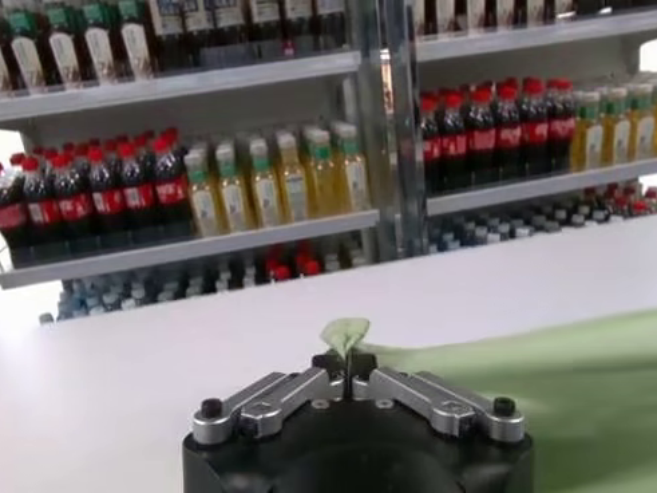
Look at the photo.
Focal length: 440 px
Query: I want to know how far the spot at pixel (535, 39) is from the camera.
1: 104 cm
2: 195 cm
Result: 1: 104 cm
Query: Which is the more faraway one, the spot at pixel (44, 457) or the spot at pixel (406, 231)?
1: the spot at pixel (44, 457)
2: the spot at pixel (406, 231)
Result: 2: the spot at pixel (406, 231)
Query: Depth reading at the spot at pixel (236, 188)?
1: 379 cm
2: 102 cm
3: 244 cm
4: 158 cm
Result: 2: 102 cm
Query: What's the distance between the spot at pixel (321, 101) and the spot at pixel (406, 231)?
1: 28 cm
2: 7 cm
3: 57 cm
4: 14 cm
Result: 3: 57 cm
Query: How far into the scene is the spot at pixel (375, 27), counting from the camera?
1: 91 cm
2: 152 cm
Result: 1: 91 cm
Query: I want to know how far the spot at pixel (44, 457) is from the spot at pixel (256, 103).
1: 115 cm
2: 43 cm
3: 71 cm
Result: 1: 115 cm
